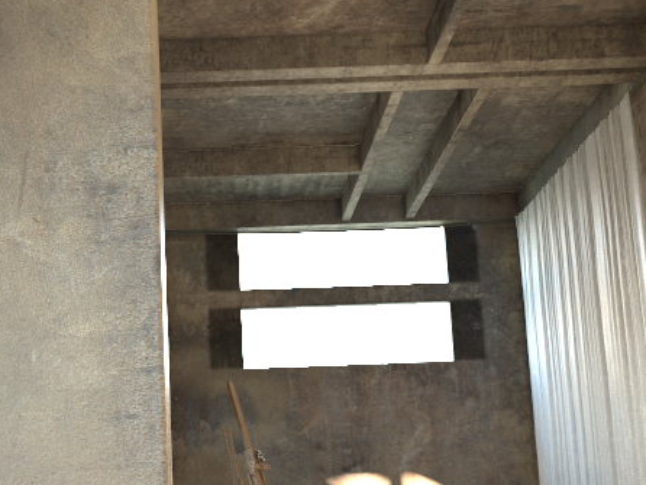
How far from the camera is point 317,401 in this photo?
2801 cm

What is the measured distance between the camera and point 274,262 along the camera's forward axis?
2275 inches

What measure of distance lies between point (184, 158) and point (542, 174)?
7.61m

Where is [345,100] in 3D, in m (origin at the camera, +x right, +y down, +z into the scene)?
(0.38, -2.49, 22.80)

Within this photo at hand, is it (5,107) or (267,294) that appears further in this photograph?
(267,294)

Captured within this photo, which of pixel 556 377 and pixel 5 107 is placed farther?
pixel 556 377

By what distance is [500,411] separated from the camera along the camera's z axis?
28.3m

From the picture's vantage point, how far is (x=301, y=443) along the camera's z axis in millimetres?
27756

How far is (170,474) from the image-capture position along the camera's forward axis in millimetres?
4496

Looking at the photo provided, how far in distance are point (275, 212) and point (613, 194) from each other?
884cm

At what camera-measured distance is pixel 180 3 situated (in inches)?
727

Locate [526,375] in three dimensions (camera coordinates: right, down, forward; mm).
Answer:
(4486, 2972, 28576)

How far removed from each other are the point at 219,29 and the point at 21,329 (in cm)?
1559

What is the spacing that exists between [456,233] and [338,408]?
191 inches

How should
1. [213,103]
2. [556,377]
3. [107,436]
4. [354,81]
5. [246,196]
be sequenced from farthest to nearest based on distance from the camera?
1. [246,196]
2. [556,377]
3. [213,103]
4. [354,81]
5. [107,436]

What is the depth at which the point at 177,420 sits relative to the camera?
90.7 ft

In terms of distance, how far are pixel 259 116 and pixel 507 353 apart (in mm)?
8885

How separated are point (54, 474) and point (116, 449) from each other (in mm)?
223

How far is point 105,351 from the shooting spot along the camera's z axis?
4.28 metres

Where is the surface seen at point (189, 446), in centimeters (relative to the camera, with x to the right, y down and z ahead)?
(-293, 447, 2752)

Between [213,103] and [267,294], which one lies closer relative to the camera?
[213,103]

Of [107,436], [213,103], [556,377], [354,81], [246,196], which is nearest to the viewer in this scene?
[107,436]

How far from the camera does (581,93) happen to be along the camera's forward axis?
76.3ft
